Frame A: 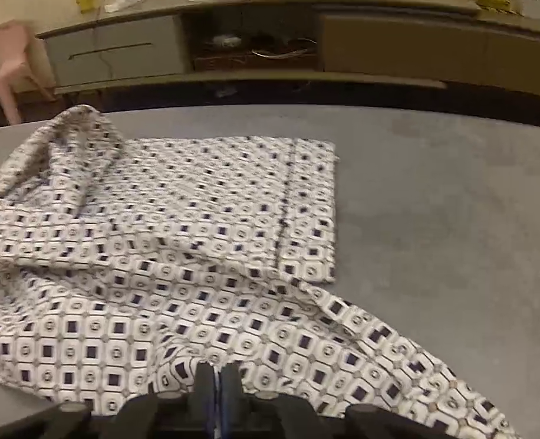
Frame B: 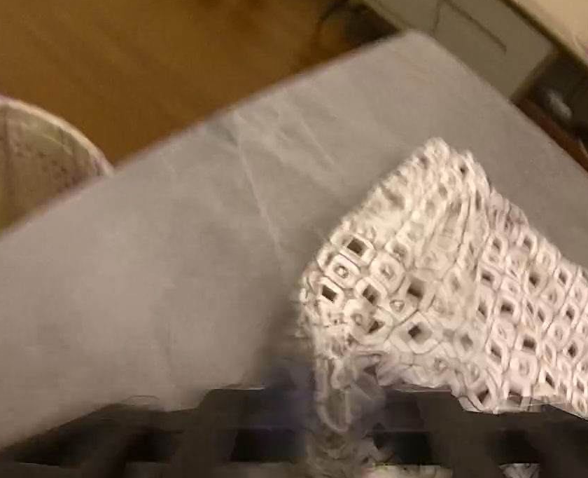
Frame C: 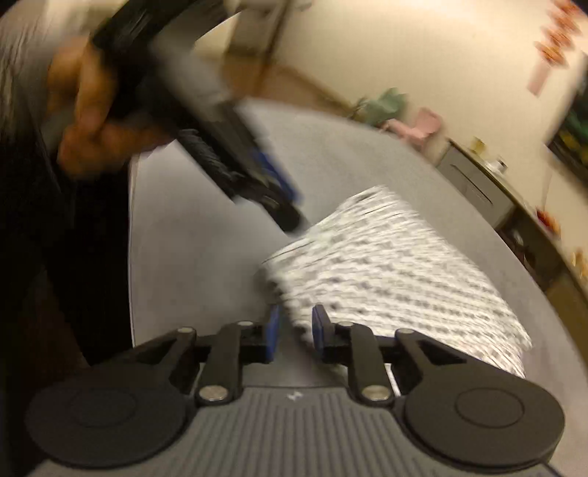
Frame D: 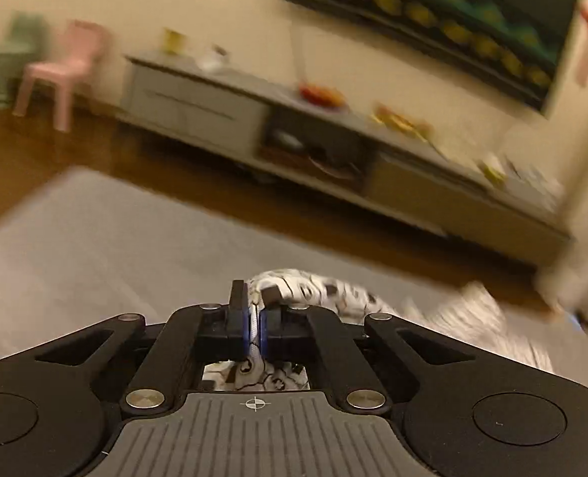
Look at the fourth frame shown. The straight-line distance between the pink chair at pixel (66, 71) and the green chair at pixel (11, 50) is 1.5 ft.
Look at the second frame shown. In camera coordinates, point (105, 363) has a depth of 0.5 ft.
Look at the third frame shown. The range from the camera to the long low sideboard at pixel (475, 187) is 4.6 ft.
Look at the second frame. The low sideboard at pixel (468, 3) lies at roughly 4.4 ft from the camera.
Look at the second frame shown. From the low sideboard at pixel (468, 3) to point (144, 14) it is 3.0 ft.
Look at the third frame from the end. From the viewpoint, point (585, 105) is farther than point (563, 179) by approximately 3.6 ft.
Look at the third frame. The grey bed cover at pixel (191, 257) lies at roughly 0.7 ft from the camera.
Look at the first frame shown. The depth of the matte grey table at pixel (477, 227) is 1.1 ft.
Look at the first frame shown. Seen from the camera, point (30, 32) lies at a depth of 6.3 ft.
